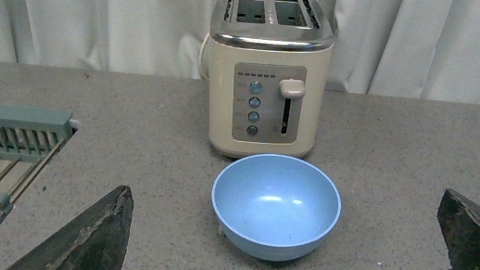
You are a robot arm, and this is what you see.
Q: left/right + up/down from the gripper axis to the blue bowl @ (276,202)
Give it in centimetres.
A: 2.5 centimeters to the right, 23.1 centimeters down
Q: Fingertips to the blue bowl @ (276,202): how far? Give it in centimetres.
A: around 35.4 centimeters
